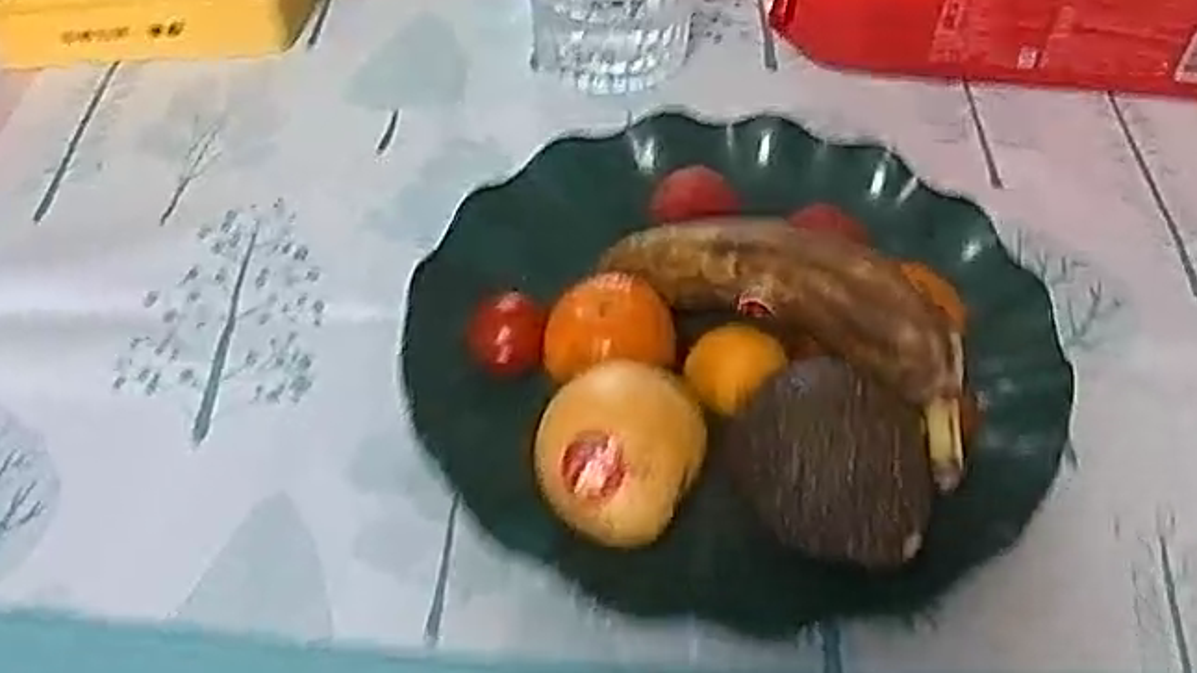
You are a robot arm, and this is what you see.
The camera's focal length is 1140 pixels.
(1) Answer down or up: on screen, which way is the browned banana from the dark avocado?
Solution: Up
(2) If the robot picked up the green plate at pixel <1016, 401>, which horizontal direction would it need to carry it to reach the dark avocado?
Solution: Left
(3) Is the measured width of the dark avocado below 4 in?
Solution: Yes
(4) Toward the green plate at pixel <1016, 401>: must the browned banana shift left or right in the frame?
Solution: Right
(5) To place the green plate at pixel <1016, 401> at the browned banana, would a person move it down or up in the picture?
Solution: Up
